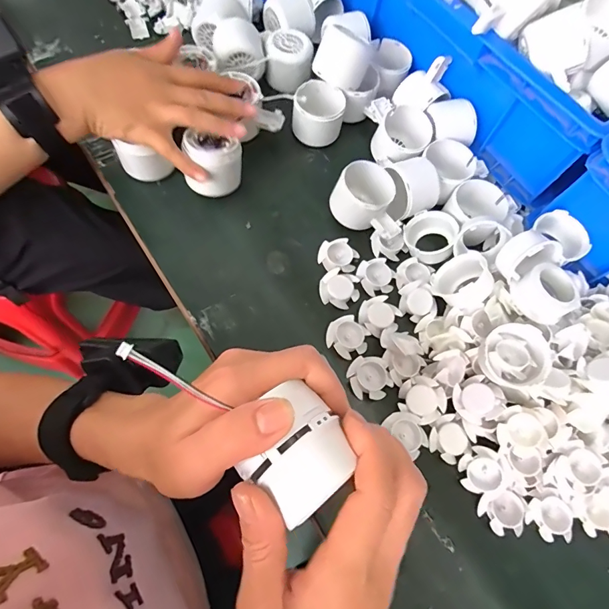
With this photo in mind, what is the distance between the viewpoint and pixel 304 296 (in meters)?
0.40

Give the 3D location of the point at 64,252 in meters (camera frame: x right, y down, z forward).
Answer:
(-0.370, -0.080, 0.614)

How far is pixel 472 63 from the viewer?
42.2 centimetres

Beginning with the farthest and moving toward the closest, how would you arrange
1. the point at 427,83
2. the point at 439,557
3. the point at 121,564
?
the point at 427,83 > the point at 439,557 > the point at 121,564

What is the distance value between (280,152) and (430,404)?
0.33 m

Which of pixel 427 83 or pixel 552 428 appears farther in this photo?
pixel 427 83

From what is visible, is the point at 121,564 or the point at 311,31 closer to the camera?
the point at 121,564

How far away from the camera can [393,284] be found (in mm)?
413

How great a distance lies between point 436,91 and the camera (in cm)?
46.1

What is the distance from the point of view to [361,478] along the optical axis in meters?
0.17

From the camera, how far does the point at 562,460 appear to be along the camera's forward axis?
334 mm

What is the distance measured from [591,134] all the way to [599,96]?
0.190 feet

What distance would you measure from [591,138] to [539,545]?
36.7 centimetres

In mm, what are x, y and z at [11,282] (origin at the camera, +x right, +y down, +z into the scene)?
(-449, -33, 610)

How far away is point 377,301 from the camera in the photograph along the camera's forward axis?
40.3 centimetres

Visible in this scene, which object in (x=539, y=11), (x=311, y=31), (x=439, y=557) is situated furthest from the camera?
(x=311, y=31)

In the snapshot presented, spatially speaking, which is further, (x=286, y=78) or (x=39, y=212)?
(x=39, y=212)

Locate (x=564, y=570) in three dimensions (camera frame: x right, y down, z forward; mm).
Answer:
(215, 220, 329)

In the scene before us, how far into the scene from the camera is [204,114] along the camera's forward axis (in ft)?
1.27

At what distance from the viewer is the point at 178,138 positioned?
40.1 centimetres

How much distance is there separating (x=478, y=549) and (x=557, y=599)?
0.07 meters

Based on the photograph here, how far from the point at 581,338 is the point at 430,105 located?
11.72 inches

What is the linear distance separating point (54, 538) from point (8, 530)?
2.3cm
